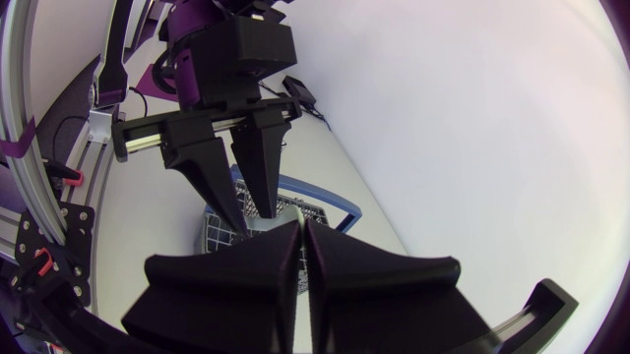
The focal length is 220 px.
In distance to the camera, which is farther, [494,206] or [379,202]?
[379,202]

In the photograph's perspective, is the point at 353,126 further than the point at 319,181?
Yes

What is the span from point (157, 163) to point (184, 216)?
146mm

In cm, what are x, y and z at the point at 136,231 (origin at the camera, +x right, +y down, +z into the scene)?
(-29.3, 11.4, 29.2)

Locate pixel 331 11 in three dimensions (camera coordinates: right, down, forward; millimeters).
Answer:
(173, -1062, 1267)

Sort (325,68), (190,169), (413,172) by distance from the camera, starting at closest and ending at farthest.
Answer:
(190,169), (413,172), (325,68)

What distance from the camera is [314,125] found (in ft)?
3.459

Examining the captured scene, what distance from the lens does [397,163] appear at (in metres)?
0.830

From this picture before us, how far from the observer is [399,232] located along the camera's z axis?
0.777 meters

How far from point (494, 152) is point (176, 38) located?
2.698ft

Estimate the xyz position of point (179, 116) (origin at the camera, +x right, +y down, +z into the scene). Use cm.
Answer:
(-7.8, -3.0, 12.0)

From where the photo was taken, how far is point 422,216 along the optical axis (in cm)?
71.6

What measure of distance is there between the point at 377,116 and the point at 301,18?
1.229 metres

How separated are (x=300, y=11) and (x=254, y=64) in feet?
6.366

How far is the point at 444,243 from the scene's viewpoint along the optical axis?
632 millimetres

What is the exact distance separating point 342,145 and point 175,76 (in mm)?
963

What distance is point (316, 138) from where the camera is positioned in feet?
3.171

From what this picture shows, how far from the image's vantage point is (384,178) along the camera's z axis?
34.12 inches

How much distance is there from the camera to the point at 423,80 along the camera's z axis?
2.509ft

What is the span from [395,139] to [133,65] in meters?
1.070

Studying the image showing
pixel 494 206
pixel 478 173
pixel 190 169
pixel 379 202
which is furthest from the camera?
pixel 379 202

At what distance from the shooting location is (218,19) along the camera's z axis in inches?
5.39

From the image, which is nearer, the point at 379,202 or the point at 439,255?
the point at 439,255
